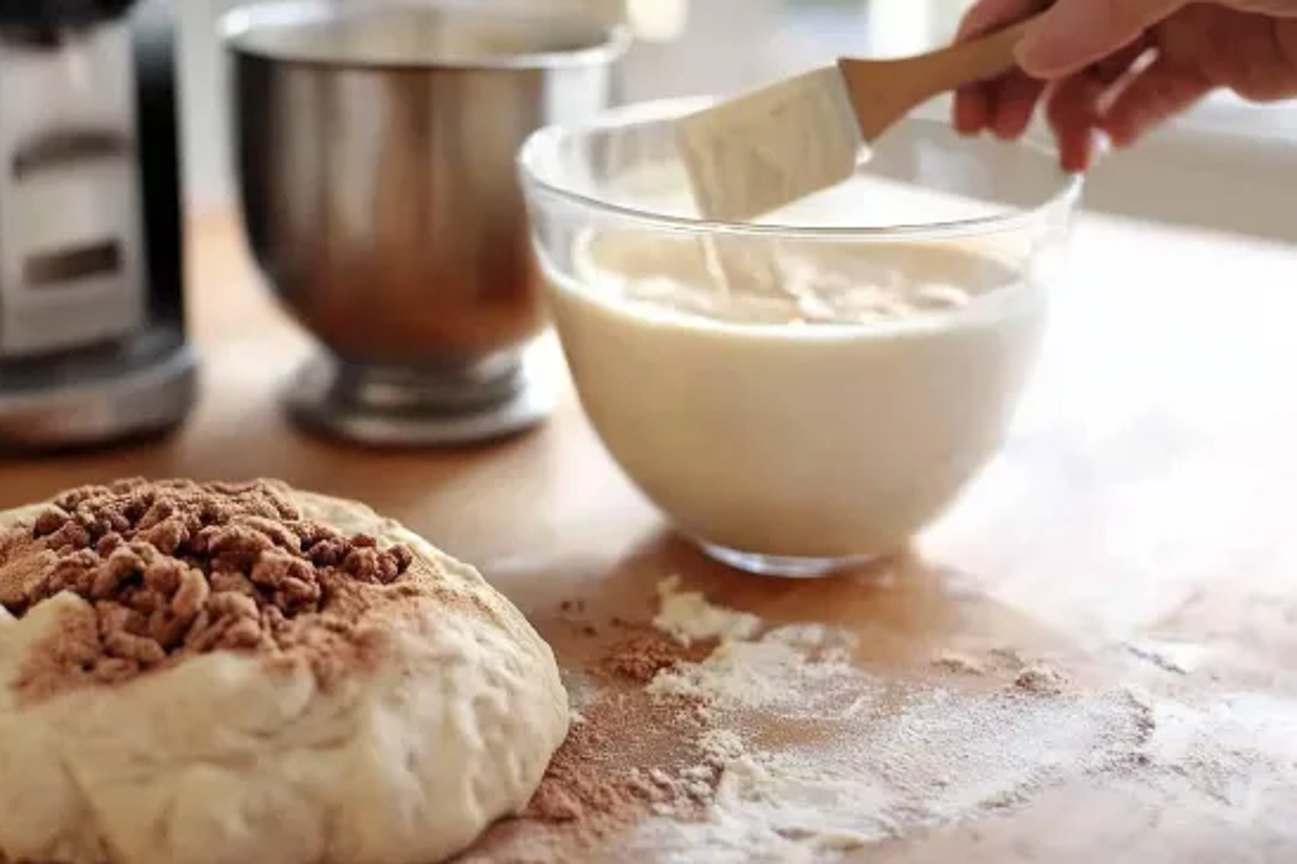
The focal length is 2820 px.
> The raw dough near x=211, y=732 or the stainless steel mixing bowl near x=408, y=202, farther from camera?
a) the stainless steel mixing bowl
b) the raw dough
a)
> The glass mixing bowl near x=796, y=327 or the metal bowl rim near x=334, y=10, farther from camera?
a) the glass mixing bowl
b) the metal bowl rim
b)
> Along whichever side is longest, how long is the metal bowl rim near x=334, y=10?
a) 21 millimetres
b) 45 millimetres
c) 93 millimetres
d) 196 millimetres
d)
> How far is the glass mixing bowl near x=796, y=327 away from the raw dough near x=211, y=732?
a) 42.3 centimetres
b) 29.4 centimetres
b)
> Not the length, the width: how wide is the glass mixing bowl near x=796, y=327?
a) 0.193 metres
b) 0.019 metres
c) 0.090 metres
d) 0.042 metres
a)
